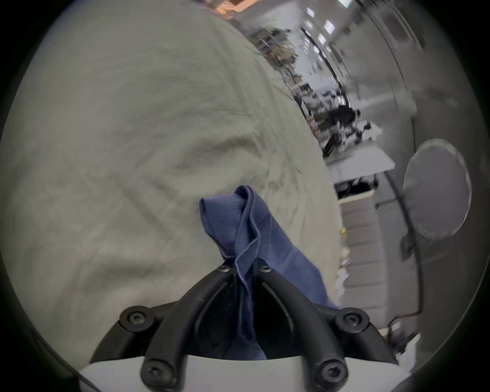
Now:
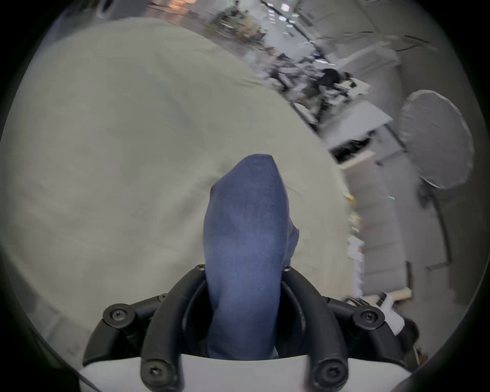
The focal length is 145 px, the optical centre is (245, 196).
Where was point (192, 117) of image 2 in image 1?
[237, 73]
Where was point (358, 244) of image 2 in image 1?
[344, 278]
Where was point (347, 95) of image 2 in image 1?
[359, 136]
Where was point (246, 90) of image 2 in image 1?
[280, 91]
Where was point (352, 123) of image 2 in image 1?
[356, 165]
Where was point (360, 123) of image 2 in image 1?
[364, 167]
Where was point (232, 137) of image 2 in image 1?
[268, 112]
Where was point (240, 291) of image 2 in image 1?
moved
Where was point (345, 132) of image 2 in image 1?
[348, 172]
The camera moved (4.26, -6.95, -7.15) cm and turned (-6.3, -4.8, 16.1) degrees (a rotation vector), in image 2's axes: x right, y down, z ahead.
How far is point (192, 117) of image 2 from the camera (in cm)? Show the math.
In image 1: (237, 73)
Lens distortion: too large to triangulate
Estimated depth ≈ 24.6 cm
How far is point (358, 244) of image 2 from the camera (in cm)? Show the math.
In image 1: (344, 278)
Lens distortion: too large to triangulate
Estimated depth ≈ 63.3 cm
